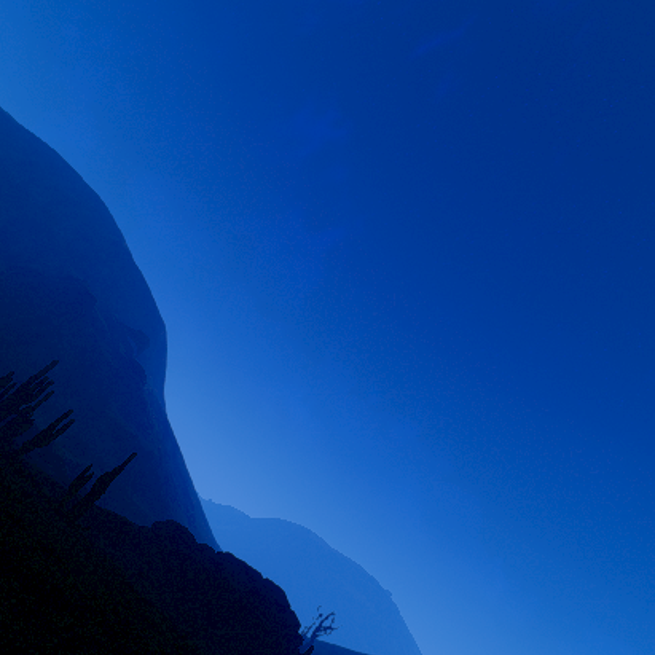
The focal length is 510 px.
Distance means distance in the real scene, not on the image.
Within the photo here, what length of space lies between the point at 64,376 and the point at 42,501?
4889 centimetres

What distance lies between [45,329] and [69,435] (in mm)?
16419

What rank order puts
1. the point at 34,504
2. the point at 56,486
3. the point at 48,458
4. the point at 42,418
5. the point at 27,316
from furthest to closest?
1. the point at 27,316
2. the point at 42,418
3. the point at 48,458
4. the point at 56,486
5. the point at 34,504

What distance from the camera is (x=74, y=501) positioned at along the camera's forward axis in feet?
95.7

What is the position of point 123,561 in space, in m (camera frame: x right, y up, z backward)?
(-10.68, -12.29, -25.98)

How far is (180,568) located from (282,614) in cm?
729

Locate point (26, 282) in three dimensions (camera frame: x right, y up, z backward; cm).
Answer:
(-4270, 617, -7206)

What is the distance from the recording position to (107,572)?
56.8ft

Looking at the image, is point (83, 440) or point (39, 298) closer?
point (83, 440)

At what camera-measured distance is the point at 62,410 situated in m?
60.5

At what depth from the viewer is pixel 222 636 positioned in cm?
2802

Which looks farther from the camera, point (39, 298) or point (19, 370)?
point (39, 298)

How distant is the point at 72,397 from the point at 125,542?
3805 cm

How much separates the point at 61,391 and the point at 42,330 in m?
9.42

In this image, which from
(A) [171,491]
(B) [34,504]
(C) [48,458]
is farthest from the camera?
(A) [171,491]

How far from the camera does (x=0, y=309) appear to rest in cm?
6319

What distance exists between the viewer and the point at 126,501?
5863cm

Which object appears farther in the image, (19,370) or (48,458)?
(19,370)

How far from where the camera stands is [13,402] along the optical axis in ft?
98.3

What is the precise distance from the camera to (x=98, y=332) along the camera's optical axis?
3113 inches

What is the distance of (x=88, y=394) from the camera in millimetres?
66099

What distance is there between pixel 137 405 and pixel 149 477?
1381cm

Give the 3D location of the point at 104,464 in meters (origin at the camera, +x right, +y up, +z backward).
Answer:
(-26.56, -16.39, -59.57)
